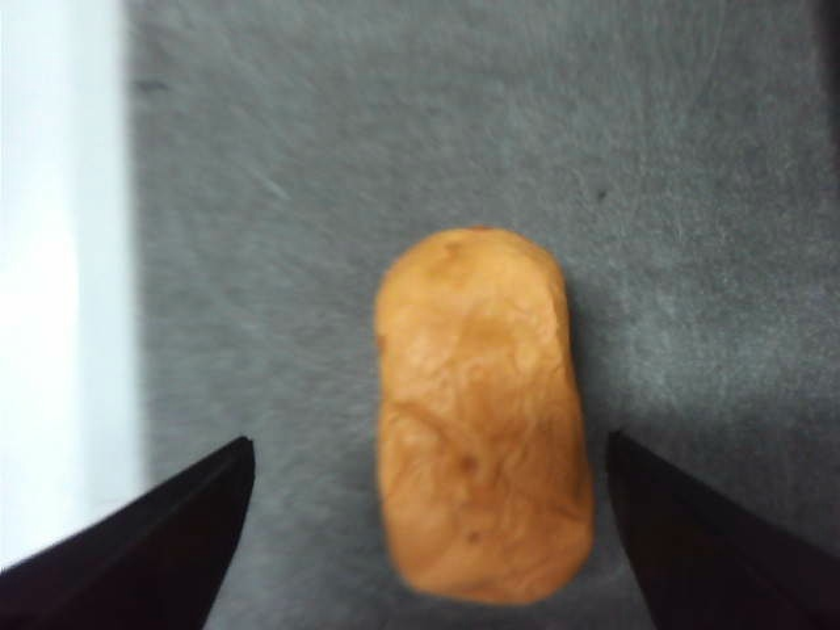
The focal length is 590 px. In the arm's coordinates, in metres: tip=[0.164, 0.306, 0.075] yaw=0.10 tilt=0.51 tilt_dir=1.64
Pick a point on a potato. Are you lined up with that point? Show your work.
Potato: pixel (479, 414)
Where the gripper would land: (434, 454)
Offset right in the picture ~ 0.009 m
Offset up in the picture ~ 0.008 m
Picture right, in the arm's axes = (cos(yaw), sin(yaw)) = (cos(0.10), sin(0.10)) = (0.995, 0.100)
Picture up, in the arm's axes = (-sin(yaw), cos(yaw)) = (-0.100, 0.995)
Move = offset right * picture right + offset up * picture up = 0.009 * (0.995, 0.100) + 0.008 * (-0.100, 0.995) = (0.008, 0.009) m
Goal = tip + move = (0.164, 0.306) + (0.008, 0.009) = (0.172, 0.315) m
Length of the move = sqrt(0.008**2 + 0.009**2) = 0.012 m
Lined up (within 0.02 m)? 0.012 < 0.02, so yes
